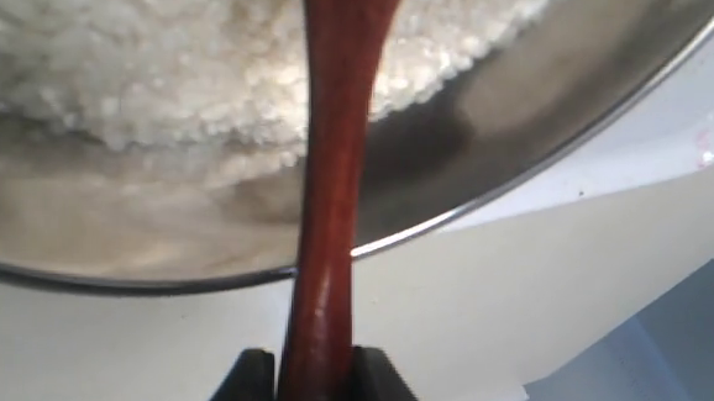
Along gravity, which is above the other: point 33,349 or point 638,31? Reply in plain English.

The one that's higher is point 638,31.

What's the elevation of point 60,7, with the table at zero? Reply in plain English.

Measured up from the table, point 60,7 is at 1.7 in.

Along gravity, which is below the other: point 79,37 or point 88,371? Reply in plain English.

Of point 79,37 and point 88,371, point 88,371 is lower.

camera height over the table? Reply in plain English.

The lens's height over the table is 4.8 in.

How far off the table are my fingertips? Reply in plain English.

The fingertips are 3.5 in off the table.

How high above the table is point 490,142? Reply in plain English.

Point 490,142 is 2.3 in above the table.

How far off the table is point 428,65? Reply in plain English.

Relative to the table, the height of point 428,65 is 1.7 in.

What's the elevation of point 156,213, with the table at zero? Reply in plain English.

Measured up from the table, point 156,213 is at 2.0 in.

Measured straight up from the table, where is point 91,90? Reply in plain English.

Point 91,90 is 1.7 in above the table.

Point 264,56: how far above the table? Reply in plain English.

Relative to the table, the height of point 264,56 is 1.6 in.

